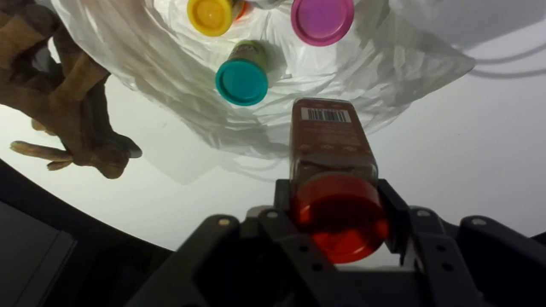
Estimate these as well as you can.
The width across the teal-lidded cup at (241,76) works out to 5 cm.
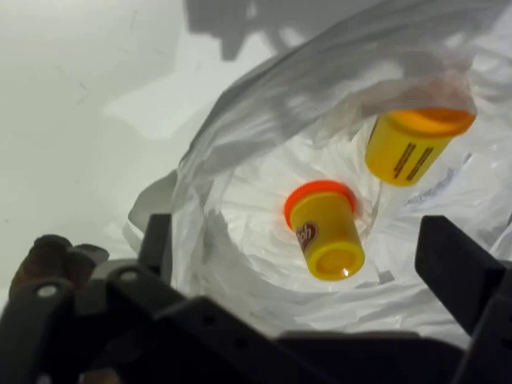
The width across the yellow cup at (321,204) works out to 4 cm.
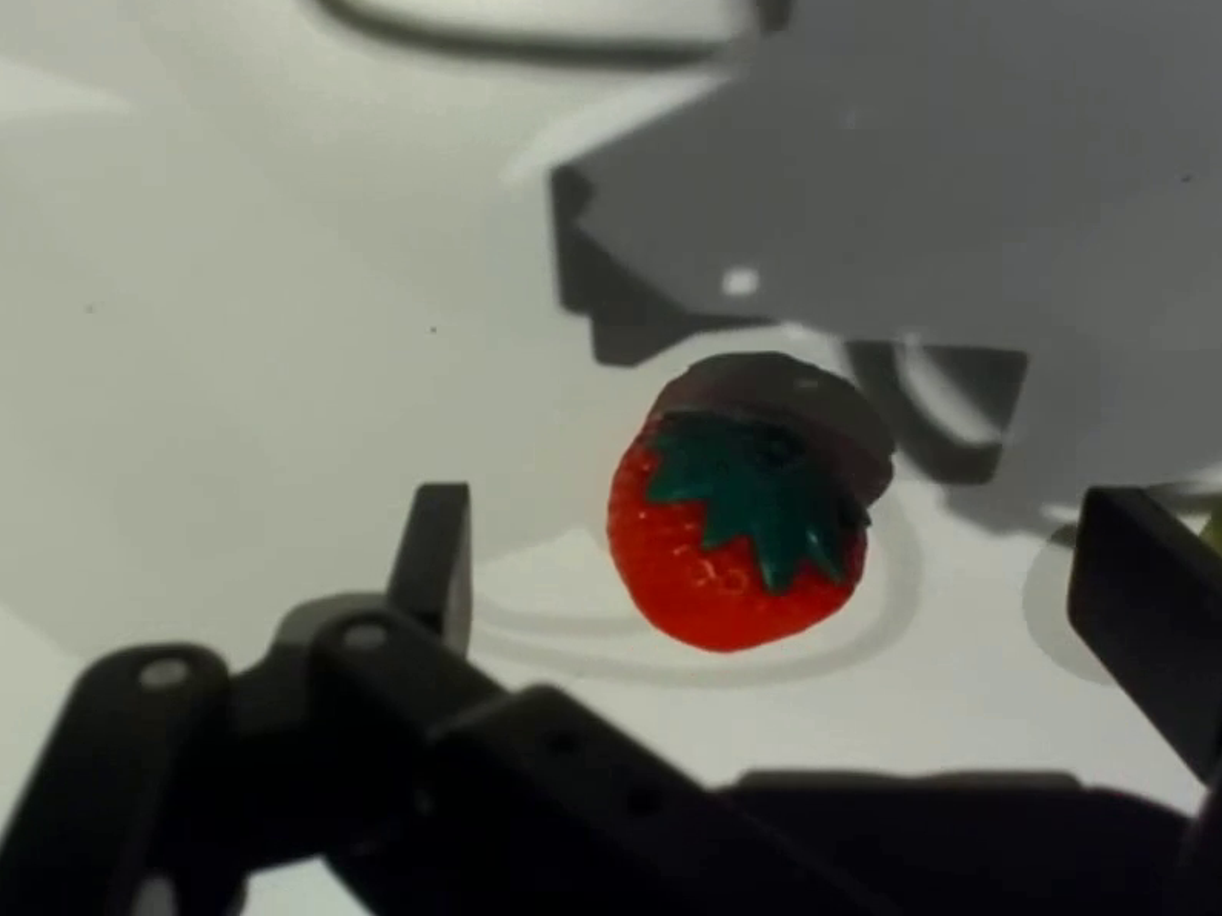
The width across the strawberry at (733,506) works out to 4 cm.
